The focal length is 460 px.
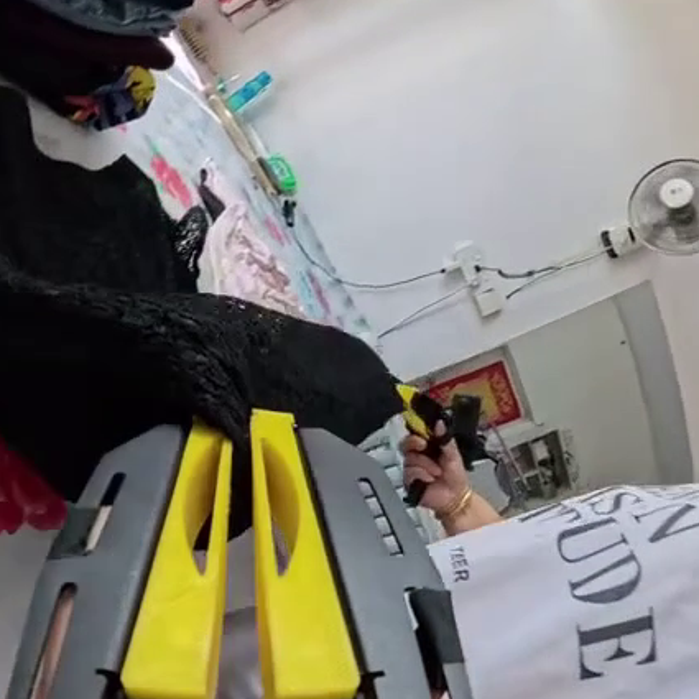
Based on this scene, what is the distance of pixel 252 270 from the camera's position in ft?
3.48

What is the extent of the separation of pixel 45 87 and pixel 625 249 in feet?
7.28

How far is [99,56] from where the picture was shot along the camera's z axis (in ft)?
1.69

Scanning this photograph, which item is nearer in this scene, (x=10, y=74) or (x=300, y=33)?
(x=10, y=74)

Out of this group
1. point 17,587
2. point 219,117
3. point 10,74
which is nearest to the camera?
point 17,587

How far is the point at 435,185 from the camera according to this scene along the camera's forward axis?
6.698ft

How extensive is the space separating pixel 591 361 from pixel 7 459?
7.577 feet

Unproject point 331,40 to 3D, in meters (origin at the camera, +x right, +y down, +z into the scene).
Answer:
(-0.020, -1.474, 1.972)

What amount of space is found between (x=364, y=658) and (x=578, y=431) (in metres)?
2.44

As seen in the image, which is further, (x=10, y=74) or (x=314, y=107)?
(x=314, y=107)

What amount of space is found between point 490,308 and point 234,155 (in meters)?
1.26

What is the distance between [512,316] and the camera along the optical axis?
6.875 feet

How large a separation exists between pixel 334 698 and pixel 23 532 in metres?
0.31

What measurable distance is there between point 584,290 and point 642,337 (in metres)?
0.38

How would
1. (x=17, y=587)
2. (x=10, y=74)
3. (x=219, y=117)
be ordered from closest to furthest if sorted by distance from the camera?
(x=17, y=587), (x=10, y=74), (x=219, y=117)

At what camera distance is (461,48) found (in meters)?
1.90

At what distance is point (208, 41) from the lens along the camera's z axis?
79.76 inches

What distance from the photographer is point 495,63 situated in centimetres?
189.4

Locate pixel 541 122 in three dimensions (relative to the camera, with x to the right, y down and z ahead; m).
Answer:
(0.895, -1.023, 1.919)

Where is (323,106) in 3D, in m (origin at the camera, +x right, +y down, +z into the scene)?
(-0.082, -1.147, 2.045)

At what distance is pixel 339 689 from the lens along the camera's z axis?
0.06 meters

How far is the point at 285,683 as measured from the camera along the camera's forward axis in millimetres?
56
